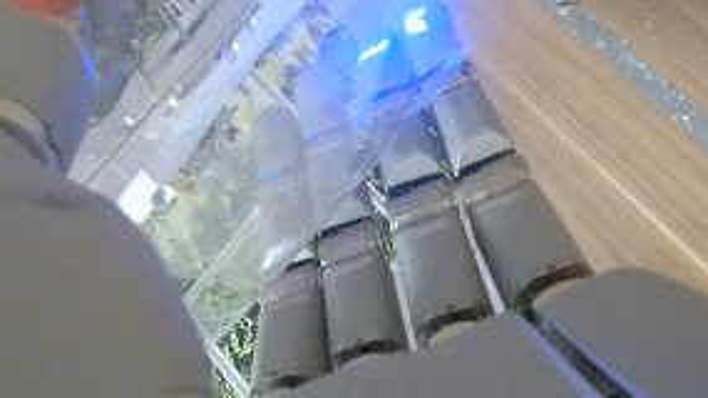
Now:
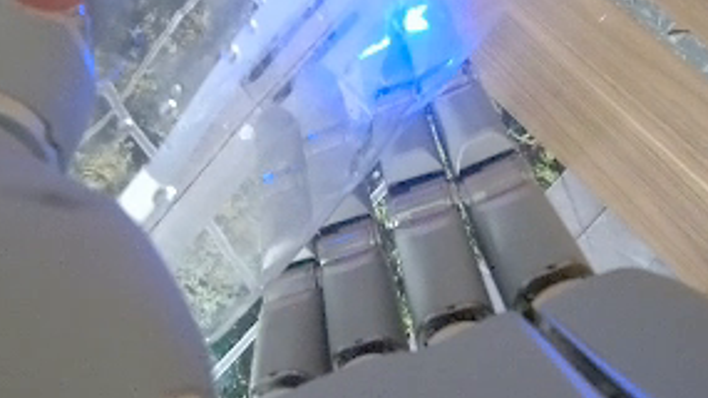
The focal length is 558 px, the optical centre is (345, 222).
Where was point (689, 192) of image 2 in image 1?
[592, 182]
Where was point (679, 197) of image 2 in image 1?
[583, 188]
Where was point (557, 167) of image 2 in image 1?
hidden
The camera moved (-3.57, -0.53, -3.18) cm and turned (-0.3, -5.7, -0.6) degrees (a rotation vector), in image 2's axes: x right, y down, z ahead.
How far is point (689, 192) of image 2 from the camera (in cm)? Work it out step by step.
Match in image 1: (592, 182)
Lens distortion: small
Without the rotation = (592, 182) rotated by (0.3, 5.7, 0.6) degrees = (662, 180)
Disparity in x = 662 - 689 = -27 px
Pixels from centre = 662 - 345 = 317 px
Depth = (focal length × move right - pixels from centre × move ahead) / disparity = (558 × (-3.57) - 317 × (-3.18)) / (-27) = (-1992.06 - (-1008.06)) / (-27) = -984 / (-27) = 36.4 cm
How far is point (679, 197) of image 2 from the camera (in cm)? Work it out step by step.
Match in image 1: (583, 188)
Lens distortion: small
Without the rotation = (583, 188) rotated by (0.3, 5.7, 0.6) degrees = (652, 186)
Disparity in x = 652 - 679 = -27 px
Pixels from centre = 652 - 345 = 307 px
Depth = (focal length × move right - pixels from centre × move ahead) / disparity = (558 × (-3.57) - 307 × (-3.18)) / (-27) = (-1992.06 - (-976.26)) / (-27) = -1015.8 / (-27) = 37.6 cm
